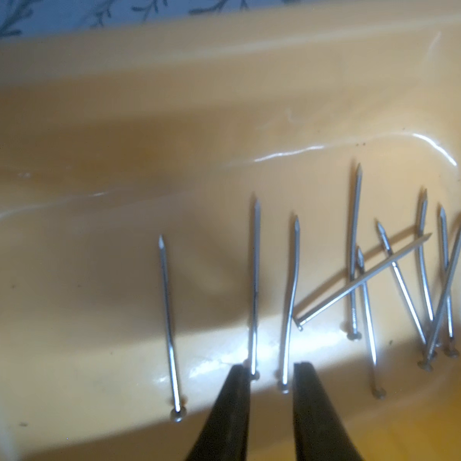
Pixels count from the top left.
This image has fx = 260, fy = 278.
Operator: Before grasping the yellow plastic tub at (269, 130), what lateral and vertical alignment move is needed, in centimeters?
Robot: right by 0.1 cm, up by 7.5 cm
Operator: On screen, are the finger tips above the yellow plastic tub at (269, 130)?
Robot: no
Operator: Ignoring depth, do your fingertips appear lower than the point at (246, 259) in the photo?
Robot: yes
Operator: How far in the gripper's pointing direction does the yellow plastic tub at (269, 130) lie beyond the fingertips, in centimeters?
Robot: about 4.1 cm
